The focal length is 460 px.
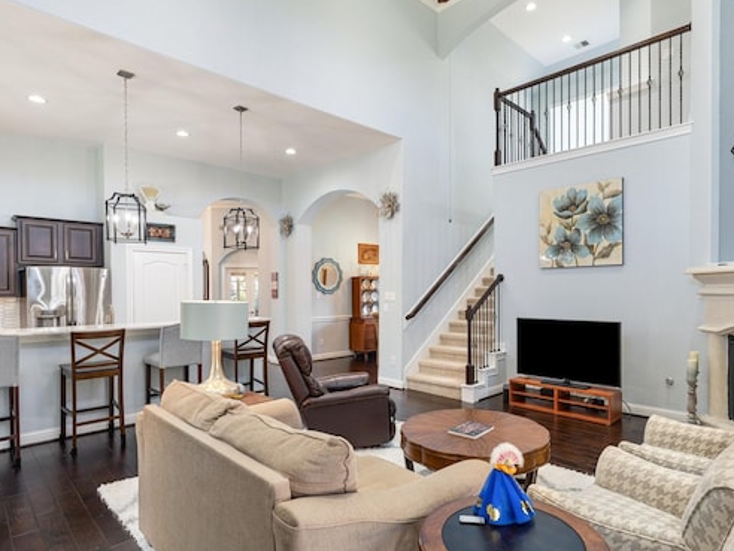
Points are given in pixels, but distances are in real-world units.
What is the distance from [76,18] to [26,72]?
1300 mm

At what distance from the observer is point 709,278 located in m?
4.06

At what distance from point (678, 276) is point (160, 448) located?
503 cm

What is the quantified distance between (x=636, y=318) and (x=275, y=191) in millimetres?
6368

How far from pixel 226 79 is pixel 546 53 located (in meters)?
7.51

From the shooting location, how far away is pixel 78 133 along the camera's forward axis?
6487mm

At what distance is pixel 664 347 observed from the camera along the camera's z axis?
4826mm

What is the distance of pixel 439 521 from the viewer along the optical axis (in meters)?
1.52

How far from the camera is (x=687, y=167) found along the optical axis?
4658 millimetres

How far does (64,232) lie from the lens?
21.4 feet

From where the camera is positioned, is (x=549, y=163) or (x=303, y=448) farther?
(x=549, y=163)

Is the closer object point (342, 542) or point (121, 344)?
point (342, 542)

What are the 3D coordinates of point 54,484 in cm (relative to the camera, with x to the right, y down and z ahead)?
(-234, 158, 359)

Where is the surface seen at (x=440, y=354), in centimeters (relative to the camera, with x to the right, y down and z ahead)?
(112, 119, 685)

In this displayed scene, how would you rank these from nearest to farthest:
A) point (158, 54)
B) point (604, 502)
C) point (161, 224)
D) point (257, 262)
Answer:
1. point (604, 502)
2. point (158, 54)
3. point (161, 224)
4. point (257, 262)

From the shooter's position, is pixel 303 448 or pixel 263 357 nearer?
pixel 303 448

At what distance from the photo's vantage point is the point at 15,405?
164 inches

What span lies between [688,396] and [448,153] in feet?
16.0

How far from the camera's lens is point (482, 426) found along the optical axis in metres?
3.07

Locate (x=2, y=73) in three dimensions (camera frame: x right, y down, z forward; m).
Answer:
(-3.54, -1.96, 4.79)

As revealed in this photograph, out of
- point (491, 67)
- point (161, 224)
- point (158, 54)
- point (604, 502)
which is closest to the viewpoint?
point (604, 502)

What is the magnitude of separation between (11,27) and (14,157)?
315 cm

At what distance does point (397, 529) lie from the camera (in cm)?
156
